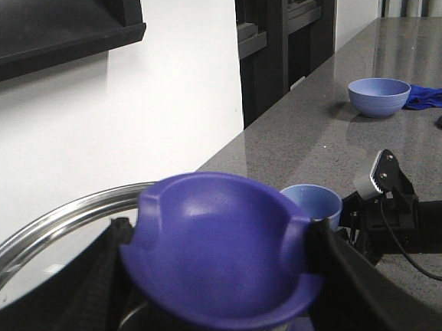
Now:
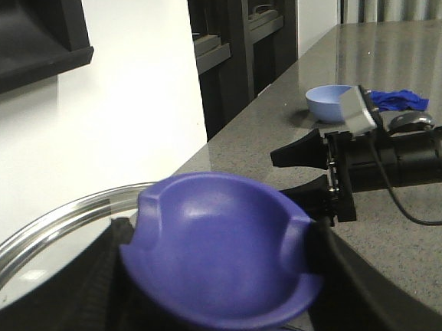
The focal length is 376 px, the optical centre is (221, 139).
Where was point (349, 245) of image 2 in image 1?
on the gripper
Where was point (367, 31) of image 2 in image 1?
[410, 25]
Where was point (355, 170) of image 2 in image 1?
moved
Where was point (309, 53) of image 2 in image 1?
[347, 45]
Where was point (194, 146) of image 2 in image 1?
[231, 133]
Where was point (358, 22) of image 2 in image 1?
[400, 16]
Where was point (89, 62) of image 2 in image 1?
[140, 39]
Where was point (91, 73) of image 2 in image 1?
[139, 52]
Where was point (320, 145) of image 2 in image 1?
moved
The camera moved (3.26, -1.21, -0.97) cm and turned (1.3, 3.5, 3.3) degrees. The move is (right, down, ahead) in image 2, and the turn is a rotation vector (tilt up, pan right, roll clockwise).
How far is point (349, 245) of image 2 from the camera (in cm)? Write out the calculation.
In image 1: it moves with the camera, so can't triangulate
Depth by eye ≈ 9.9 cm
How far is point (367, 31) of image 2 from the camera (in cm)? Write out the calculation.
In image 1: (410, 25)
Lens distortion: small
Corrected for the turn = (410, 25) rotated by (-1.3, -3.5, -3.3) degrees = (375, 28)
Parallax in x = 375 - 367 = 8 px, too small to triangulate
Depth by eye ≈ 213.8 cm
